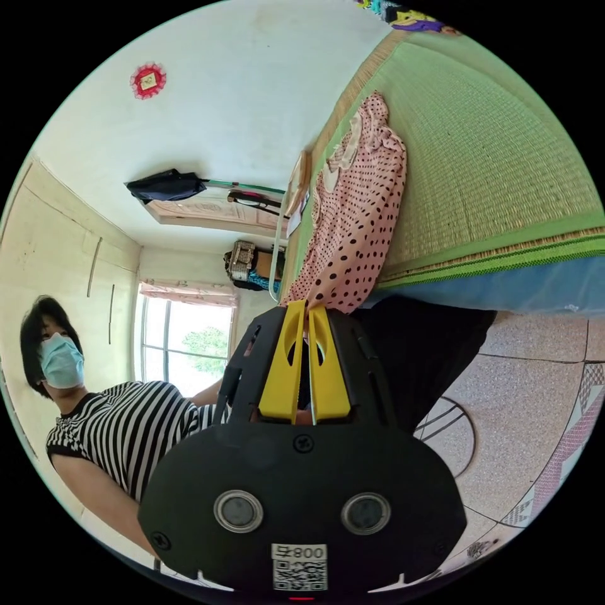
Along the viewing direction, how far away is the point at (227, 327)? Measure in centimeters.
301.4 centimeters
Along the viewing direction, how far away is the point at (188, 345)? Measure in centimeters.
284.5 centimeters
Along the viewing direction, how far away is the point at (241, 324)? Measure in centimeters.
300.1 centimeters
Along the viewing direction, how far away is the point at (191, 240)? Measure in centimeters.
234.2 centimeters
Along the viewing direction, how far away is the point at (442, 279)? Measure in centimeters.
16.9 centimeters
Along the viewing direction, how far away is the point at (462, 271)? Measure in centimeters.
14.1 centimeters
